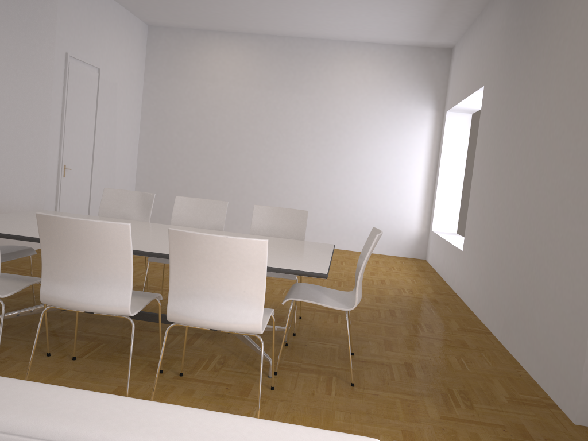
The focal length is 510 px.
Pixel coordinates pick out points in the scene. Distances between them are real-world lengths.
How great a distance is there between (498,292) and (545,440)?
1966mm

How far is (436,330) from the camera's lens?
4.44 metres

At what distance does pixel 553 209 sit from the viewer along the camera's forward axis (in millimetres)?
3492

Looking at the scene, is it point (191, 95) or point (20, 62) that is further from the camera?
point (191, 95)

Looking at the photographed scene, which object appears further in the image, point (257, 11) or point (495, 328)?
point (257, 11)

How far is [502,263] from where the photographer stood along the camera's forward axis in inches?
176

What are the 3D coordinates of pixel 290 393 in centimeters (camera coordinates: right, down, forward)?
(-2, 104, 289)

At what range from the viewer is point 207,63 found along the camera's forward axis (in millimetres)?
8781

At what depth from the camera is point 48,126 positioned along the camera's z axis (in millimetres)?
6050

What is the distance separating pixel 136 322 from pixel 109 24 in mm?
5410

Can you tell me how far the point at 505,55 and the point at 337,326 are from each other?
10.5 ft

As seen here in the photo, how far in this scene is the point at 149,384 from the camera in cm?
281

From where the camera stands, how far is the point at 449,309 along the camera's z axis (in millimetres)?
5246

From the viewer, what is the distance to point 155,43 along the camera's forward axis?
8.86m

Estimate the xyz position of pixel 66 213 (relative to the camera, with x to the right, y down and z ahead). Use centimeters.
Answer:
(-184, 3, 410)

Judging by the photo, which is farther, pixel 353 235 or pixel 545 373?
pixel 353 235

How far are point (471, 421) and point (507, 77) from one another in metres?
3.46

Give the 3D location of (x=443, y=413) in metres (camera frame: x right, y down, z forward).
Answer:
(0.83, 1.13, 2.83)

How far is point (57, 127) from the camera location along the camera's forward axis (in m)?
6.52

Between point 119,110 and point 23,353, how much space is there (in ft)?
18.9

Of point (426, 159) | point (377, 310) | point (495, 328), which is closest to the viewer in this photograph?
point (495, 328)

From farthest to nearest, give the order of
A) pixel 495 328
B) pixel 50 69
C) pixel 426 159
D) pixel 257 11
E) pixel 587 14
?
pixel 426 159
pixel 257 11
pixel 50 69
pixel 495 328
pixel 587 14

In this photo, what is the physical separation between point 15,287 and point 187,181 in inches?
247
